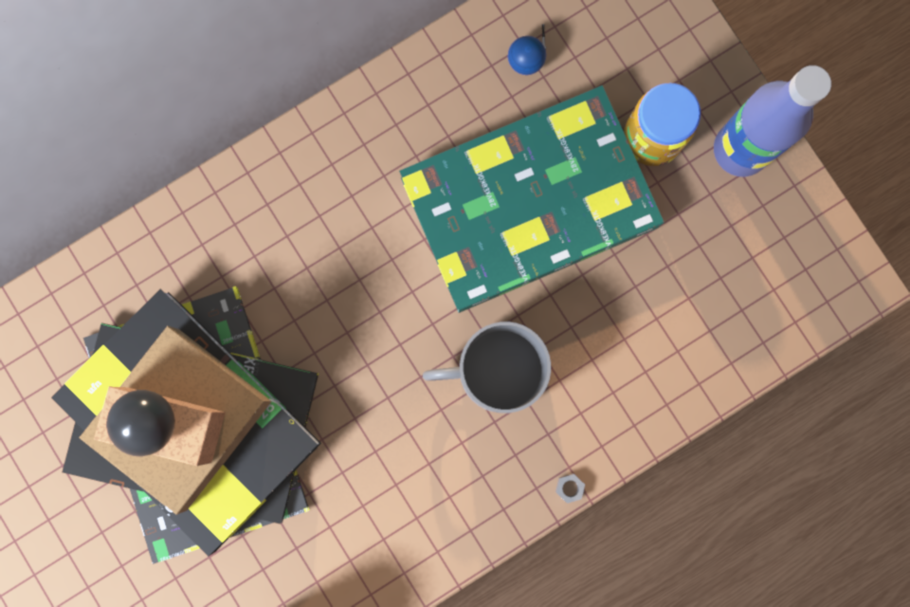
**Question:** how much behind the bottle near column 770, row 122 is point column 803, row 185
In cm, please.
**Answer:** 15.7 cm behind.

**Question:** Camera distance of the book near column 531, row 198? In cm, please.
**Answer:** Looks like 111.6 cm.

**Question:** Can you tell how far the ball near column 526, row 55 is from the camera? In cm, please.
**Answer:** Maybe 112.7 cm.

